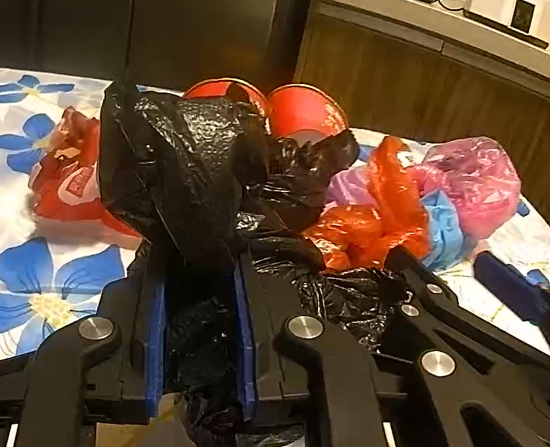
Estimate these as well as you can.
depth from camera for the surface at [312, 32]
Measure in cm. 91 cm or so.
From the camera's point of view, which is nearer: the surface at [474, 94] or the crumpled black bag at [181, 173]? Pretty sure it's the crumpled black bag at [181, 173].
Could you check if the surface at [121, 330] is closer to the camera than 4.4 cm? no
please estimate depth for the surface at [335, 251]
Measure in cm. The surface at [335, 251] sits about 23 cm away.
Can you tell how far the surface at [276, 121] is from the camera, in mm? 362 mm, roughly.
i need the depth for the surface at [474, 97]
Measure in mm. It's roughly 849 mm from the lens.
